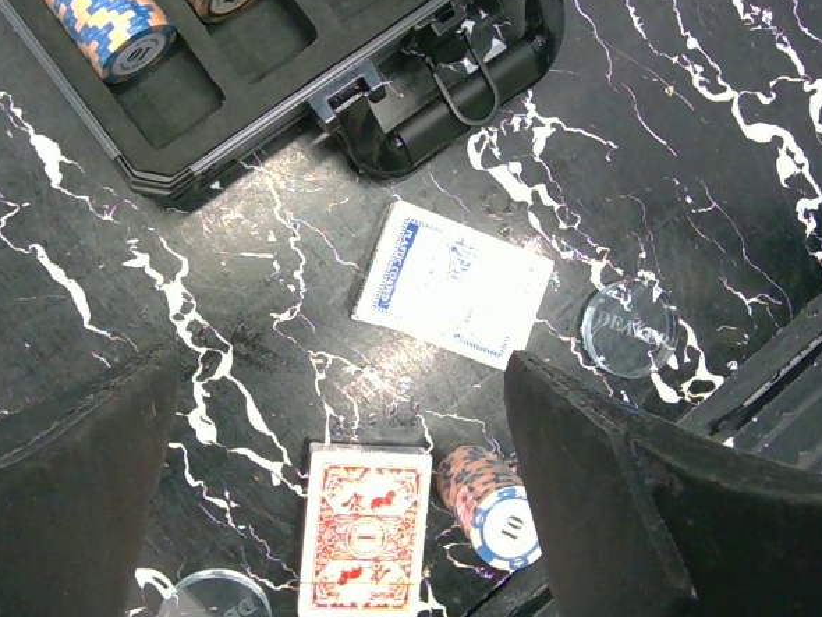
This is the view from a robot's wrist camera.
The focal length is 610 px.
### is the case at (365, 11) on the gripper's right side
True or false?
true

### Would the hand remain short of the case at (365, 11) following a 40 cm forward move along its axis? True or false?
false

